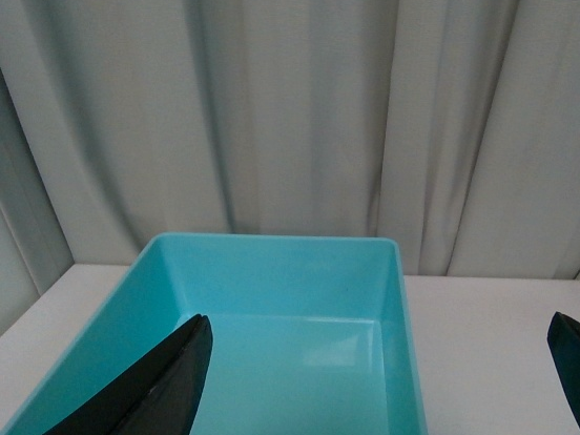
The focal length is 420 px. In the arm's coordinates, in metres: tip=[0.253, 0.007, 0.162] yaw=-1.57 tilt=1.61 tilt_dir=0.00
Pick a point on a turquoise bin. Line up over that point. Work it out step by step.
Turquoise bin: at (311, 392)
Going straight down, the gripper lands: below the image
Gap right in the image ≈ -0.024 m
Gap up in the image ≈ 0.189 m
Image right, in the arm's axes = (cos(yaw), sin(yaw)) = (cos(-1.57), sin(-1.57)) = (0.001, -1.000)
Image up, in the arm's axes = (-sin(yaw), cos(yaw)) = (1.000, 0.001)
Move = gap right × image right + gap up × image up = -0.024 × (0.001, -1.000) + 0.189 × (1.000, 0.001) = (0.189, 0.024) m
New position = tip + move = (0.253, 0.007) + (0.189, 0.024) = (0.442, 0.031) m
Length of the move = √(0.189² + 0.024²) = 0.191 m
Lined up to begin with (within 0.02 m)? 0.191 ≥ 0.02, so no
